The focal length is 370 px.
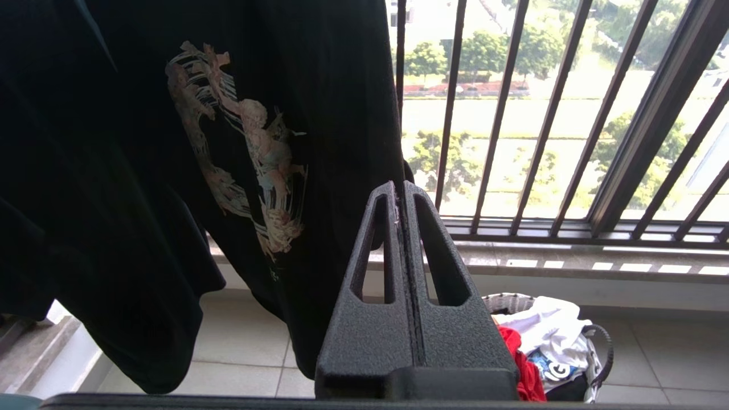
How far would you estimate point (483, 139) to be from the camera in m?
0.99

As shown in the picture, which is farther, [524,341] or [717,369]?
[717,369]

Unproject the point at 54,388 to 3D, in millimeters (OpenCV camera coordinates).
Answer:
(-882, 515, 1053)

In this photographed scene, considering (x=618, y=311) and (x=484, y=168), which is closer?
(x=484, y=168)

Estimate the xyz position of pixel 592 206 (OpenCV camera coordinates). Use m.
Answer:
(0.726, -0.004, 1.159)

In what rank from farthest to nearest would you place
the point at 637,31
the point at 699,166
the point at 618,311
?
the point at 618,311, the point at 699,166, the point at 637,31

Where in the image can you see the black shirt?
(188, 171)

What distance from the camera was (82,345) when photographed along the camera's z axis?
1151mm

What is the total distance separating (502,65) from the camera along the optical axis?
2.794 ft

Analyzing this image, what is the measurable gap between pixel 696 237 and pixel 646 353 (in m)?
0.40

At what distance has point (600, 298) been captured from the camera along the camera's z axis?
121.2 cm

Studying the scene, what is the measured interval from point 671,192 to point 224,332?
1504mm

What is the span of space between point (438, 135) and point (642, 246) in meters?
0.76

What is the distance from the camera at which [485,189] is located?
107.1cm

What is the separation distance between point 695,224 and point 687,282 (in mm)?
189

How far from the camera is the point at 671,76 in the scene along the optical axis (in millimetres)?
844

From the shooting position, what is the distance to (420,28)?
31.89 inches

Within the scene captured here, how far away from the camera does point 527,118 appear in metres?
0.94
